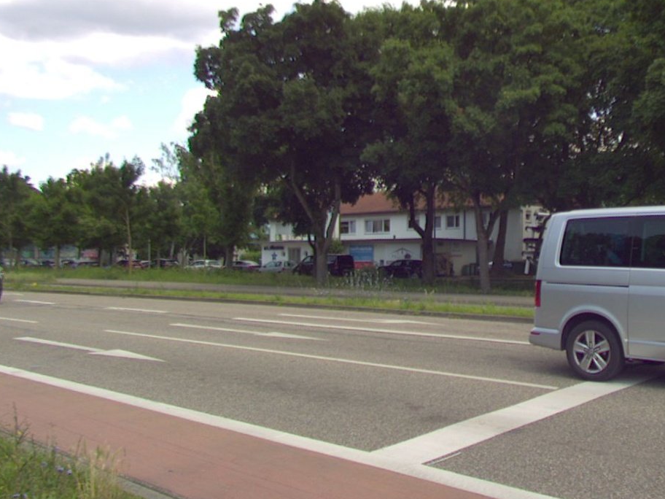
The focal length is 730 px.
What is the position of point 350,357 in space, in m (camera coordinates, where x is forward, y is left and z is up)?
(10.22, -0.27, -1.47)

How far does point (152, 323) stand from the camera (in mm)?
16356

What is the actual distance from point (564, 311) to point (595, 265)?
64 cm

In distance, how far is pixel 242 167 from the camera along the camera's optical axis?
34782mm

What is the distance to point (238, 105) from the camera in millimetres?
32204

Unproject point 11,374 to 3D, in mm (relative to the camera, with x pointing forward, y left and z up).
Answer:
(9786, 3969, -1522)

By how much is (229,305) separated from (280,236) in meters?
48.8

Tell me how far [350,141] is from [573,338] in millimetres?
26489

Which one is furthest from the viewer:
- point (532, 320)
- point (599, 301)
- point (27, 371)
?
point (27, 371)

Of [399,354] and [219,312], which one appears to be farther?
[219,312]

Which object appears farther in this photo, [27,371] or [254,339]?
[254,339]

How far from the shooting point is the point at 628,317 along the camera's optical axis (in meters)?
7.47

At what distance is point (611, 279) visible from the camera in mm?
7663

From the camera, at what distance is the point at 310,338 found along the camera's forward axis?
1270 cm

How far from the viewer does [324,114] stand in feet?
99.0

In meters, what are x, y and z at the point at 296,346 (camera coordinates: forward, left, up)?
(11.64, 0.54, -1.49)

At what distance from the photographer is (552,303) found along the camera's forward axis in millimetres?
8189

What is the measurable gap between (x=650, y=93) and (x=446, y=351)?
44.4 feet

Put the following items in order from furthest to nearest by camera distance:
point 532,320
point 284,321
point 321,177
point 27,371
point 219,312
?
point 321,177 → point 219,312 → point 284,321 → point 27,371 → point 532,320

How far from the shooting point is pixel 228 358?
10.7 m

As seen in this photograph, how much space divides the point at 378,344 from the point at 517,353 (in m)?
3.40

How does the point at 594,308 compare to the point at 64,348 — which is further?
the point at 64,348

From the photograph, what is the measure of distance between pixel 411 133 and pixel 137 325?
20208mm
